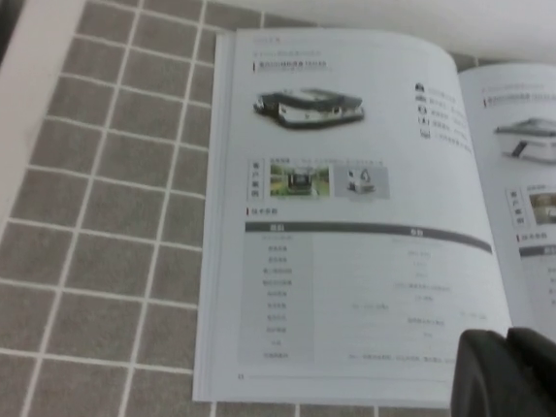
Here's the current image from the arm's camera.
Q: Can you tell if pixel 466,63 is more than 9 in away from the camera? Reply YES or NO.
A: YES
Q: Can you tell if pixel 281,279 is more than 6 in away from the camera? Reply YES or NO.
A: YES
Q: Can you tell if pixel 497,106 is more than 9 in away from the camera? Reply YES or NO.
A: YES
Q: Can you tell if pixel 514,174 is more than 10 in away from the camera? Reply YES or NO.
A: YES
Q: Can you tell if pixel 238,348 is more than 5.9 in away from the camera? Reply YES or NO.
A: YES
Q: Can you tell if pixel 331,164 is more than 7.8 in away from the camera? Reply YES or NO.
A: YES
